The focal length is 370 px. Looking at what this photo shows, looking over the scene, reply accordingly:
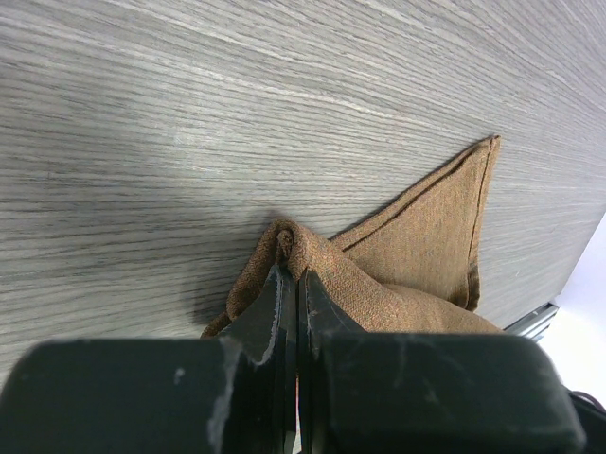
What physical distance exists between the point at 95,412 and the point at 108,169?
8.6 cm

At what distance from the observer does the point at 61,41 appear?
0.274 ft

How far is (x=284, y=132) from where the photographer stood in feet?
0.44

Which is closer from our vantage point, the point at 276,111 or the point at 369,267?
the point at 276,111

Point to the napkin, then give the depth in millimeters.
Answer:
(416, 254), 235 millimeters

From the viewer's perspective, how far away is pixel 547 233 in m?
0.44

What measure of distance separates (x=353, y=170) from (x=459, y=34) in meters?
0.09

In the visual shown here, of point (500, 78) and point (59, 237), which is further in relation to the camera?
point (500, 78)

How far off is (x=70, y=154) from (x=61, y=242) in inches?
0.98

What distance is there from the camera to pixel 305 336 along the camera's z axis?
0.260 feet

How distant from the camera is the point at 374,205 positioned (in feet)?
0.62

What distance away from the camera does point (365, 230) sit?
188 mm

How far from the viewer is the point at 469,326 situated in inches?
9.94

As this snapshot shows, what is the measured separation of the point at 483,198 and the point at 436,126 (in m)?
0.10

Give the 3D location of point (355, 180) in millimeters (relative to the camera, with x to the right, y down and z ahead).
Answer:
(24, -22, 170)

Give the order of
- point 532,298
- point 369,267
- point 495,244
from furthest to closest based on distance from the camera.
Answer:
point 532,298
point 495,244
point 369,267

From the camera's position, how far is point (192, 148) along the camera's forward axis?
0.11 metres

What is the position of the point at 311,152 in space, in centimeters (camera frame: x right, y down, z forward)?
(0.3, -3.0, 14.6)
